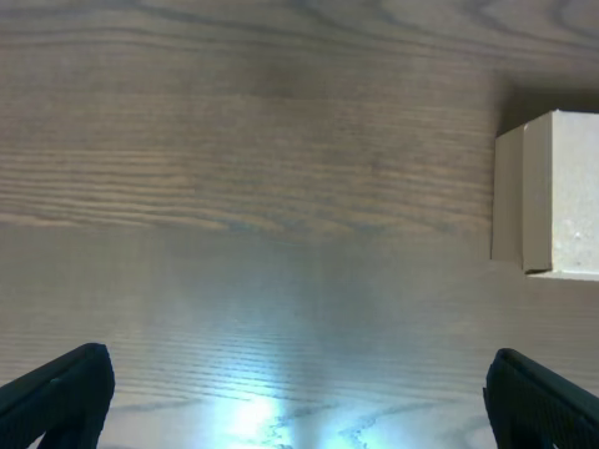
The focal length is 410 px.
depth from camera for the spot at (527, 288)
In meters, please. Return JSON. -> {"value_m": 0.435}
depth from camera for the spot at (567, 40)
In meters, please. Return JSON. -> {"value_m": 0.451}
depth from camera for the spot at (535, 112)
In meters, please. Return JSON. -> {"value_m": 0.445}
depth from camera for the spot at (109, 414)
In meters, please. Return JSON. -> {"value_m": 0.418}
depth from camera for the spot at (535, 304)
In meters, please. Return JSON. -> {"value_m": 0.435}
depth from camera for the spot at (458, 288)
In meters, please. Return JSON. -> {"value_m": 0.434}
